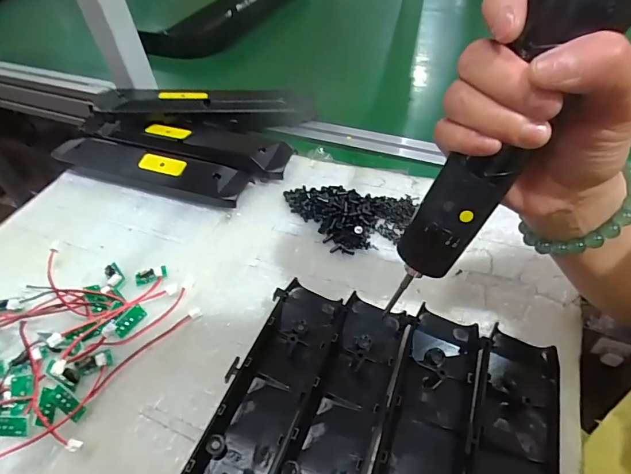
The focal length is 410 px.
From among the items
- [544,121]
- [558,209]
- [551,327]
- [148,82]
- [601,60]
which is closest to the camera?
[601,60]

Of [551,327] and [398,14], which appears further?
[398,14]

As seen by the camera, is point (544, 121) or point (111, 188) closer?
point (544, 121)

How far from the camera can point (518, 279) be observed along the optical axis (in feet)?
1.17

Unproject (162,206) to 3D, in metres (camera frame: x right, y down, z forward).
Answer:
(-0.175, -0.035, 0.466)

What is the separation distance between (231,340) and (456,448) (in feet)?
0.61

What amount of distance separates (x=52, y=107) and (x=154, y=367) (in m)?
0.65

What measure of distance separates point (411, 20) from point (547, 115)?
1074 mm

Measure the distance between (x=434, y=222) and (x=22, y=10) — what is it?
1569mm

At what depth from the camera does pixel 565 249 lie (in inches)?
9.60

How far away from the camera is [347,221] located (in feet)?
1.35

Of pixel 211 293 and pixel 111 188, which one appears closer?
pixel 211 293

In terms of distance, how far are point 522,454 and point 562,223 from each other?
154 mm

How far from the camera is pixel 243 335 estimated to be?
34.1 cm

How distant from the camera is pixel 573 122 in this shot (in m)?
0.18

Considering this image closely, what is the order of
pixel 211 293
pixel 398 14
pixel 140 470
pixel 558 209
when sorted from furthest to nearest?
pixel 398 14 > pixel 211 293 > pixel 140 470 > pixel 558 209

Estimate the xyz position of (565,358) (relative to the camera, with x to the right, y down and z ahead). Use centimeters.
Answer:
(19.1, 9.3, 31.1)

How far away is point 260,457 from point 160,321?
14.7 cm

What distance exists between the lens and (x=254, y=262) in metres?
0.40

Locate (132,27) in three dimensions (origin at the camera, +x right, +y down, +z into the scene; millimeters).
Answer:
(-235, -268, 523)

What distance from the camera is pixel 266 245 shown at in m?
0.41

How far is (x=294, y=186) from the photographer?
46.6 cm

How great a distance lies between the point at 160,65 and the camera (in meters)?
0.73
